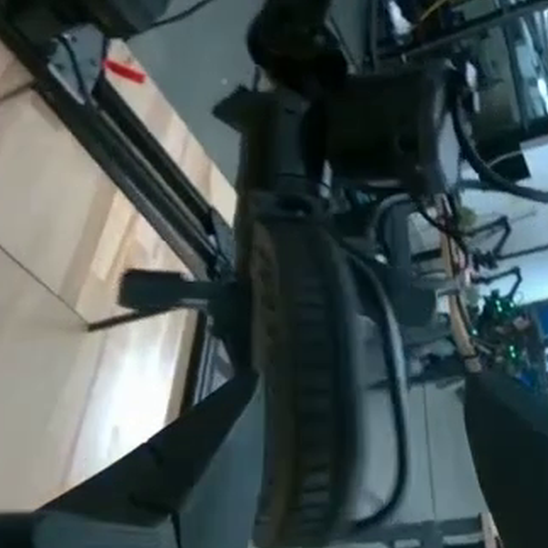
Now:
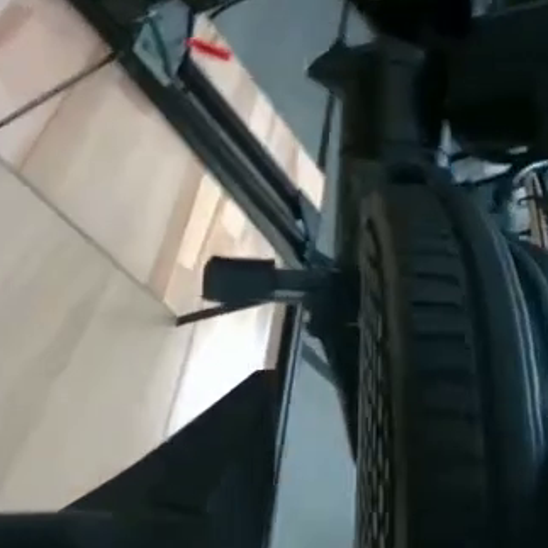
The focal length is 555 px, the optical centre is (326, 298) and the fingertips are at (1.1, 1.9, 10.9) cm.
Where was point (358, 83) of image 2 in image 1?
[256, 127]
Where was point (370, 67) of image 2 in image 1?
[266, 113]
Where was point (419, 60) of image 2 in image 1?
[305, 109]
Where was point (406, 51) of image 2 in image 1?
[295, 101]
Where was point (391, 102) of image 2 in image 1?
[282, 143]
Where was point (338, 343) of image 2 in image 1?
[237, 340]
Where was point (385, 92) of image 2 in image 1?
[278, 134]
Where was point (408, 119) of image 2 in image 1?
[296, 158]
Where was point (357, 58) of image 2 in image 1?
[255, 105]
